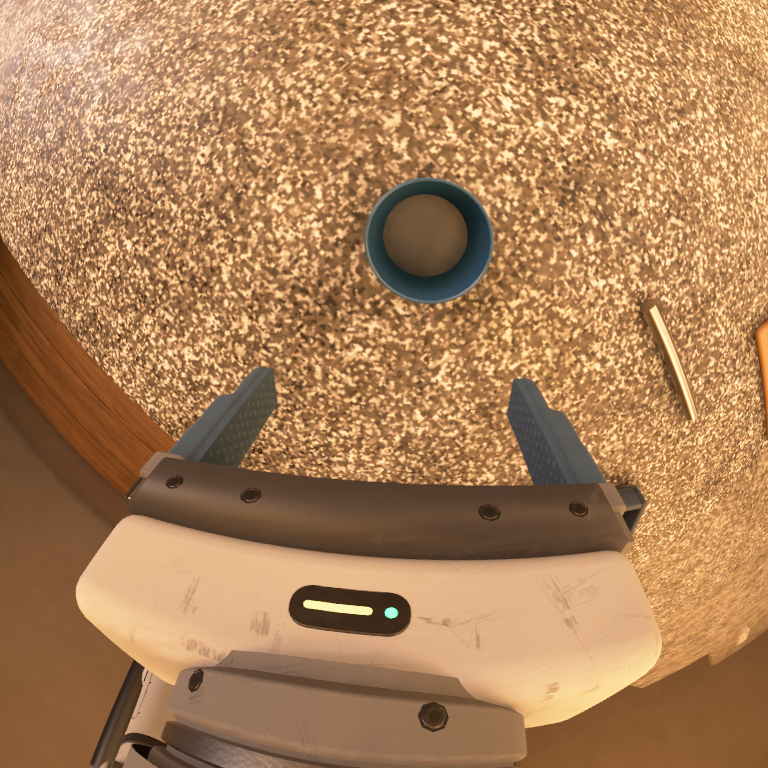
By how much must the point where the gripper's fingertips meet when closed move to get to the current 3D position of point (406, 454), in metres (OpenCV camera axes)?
(0.019, 0.068, 0.193)

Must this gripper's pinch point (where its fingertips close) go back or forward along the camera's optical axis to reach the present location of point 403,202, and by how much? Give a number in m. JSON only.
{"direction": "forward", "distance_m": 0.079}

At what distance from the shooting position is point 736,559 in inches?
18.02

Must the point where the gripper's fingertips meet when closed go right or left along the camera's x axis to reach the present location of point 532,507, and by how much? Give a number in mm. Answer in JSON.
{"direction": "right", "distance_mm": 28}

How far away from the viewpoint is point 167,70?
193 millimetres

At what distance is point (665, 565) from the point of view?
1.463 feet

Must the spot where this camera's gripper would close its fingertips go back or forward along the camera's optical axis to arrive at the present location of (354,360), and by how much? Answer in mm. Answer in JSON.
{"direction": "forward", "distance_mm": 150}

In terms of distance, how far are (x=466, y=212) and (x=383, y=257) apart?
0.219 feet

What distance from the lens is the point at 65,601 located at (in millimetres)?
1392

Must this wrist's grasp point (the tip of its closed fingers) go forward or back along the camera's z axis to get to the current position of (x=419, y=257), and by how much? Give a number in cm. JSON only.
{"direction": "forward", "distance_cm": 9.7}

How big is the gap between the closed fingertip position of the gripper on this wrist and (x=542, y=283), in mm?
187

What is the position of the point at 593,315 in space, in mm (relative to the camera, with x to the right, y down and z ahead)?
(186, -61, 276)

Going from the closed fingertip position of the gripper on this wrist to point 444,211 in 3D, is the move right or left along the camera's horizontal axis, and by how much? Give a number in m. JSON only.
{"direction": "right", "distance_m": 0.042}

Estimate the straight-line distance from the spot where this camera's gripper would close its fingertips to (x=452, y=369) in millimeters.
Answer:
159

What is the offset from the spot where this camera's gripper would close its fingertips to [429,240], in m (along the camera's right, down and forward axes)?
(0.031, -0.112, 0.090)

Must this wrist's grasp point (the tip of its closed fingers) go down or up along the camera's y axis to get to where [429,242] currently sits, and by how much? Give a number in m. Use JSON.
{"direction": "up", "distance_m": 0.111}

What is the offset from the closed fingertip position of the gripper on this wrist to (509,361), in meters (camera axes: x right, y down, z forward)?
(0.108, -0.023, 0.139)

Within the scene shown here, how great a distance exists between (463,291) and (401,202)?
9.4 cm

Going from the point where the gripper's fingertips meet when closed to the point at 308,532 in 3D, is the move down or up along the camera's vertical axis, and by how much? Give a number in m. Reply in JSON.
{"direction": "down", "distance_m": 0.025}

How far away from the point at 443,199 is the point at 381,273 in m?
0.087
